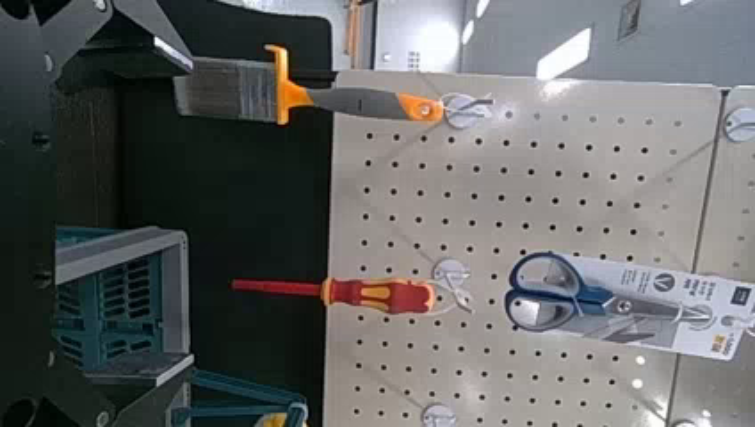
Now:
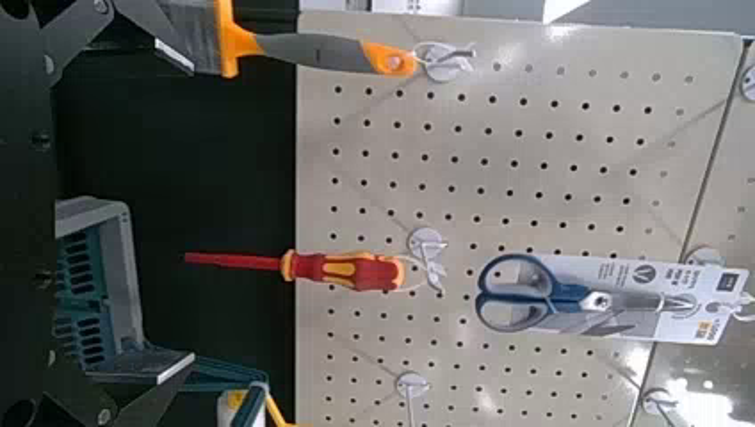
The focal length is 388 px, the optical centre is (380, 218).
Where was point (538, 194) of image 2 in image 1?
[552, 227]
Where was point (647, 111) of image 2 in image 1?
[644, 151]
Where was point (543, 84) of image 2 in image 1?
[550, 129]
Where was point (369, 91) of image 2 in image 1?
[397, 137]
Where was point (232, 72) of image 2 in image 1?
[284, 119]
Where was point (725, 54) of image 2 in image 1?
[707, 102]
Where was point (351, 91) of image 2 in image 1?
[381, 137]
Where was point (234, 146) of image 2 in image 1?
[273, 187]
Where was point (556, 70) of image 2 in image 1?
[561, 117]
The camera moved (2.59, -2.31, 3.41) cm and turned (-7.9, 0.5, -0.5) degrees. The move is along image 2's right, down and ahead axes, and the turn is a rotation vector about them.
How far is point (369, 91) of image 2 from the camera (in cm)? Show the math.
Match in image 1: (397, 137)
Lens distortion: small
Corrected for the turn = (397, 137) rotated by (7.9, -0.5, 0.5) degrees = (395, 79)
Disparity in x = 395 − 369 = 26 px
Pixels from centre = 395 − 380 = 15 px
Depth = (focal length × move right − pixels from centre × move ahead) ÷ disparity = (388 × 2.59 − 15 × 3.41) ÷ 26 = (1004.92 − 51.15) ÷ 26 = 953.77 ÷ 26 = 36.7 cm
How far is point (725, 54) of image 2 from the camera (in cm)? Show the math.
Match in image 1: (707, 102)
Lens distortion: small
Corrected for the turn = (707, 102) rotated by (7.9, -0.5, 0.5) degrees = (719, 45)
Disparity in y = 45 − 54 = -9 px, too small to triangulate
Depth by eye ≈ 34.1 cm
